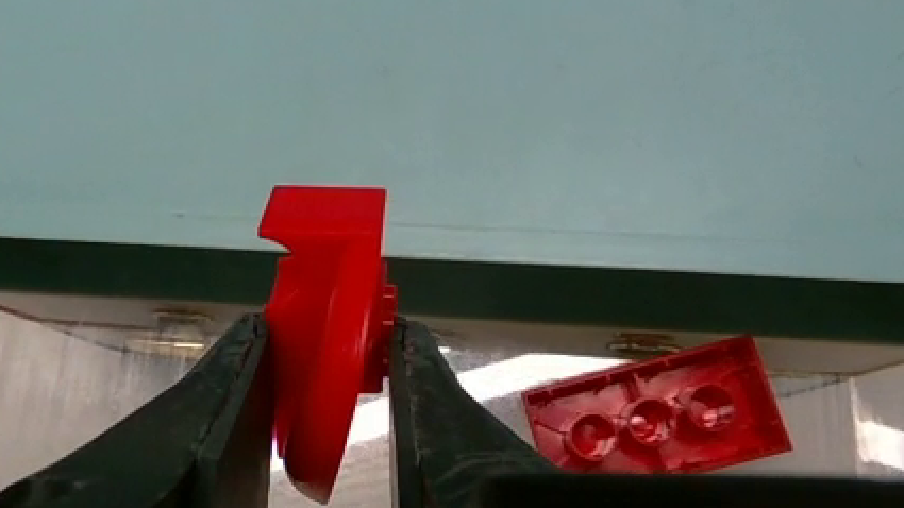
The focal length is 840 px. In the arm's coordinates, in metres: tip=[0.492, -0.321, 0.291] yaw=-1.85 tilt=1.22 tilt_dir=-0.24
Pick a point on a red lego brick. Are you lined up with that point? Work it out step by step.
Red lego brick: at (658, 407)
Spot straight below the gripper: (334, 337)
Error right in the picture ≈ 0.075 m
Error up in the picture ≈ 0.000 m
Picture right, in the arm's axes = (cos(yaw), sin(yaw)) = (cos(-1.85), sin(-1.85)) = (-0.276, -0.961)
Picture up, in the arm's axes = (-sin(yaw), cos(yaw)) = (0.961, -0.276)
Move = error right × picture right + error up × picture up = 0.075 × (-0.276, -0.961) + 0.000 × (0.961, -0.276) = (-0.021, -0.072) m
Goal = tip + move = (0.492, -0.321) + (-0.021, -0.072) = (0.471, -0.393) m
Distance to move = √((-0.021)² + (-0.072)²) = 0.075 m
Lined up (within 0.02 m)? 0.075 ≥ 0.02, so no
